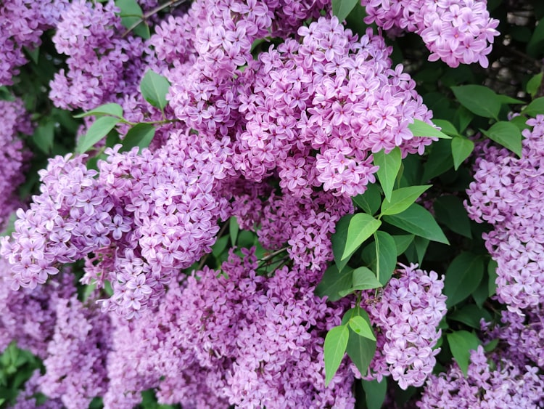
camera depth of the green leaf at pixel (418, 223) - 51.6cm
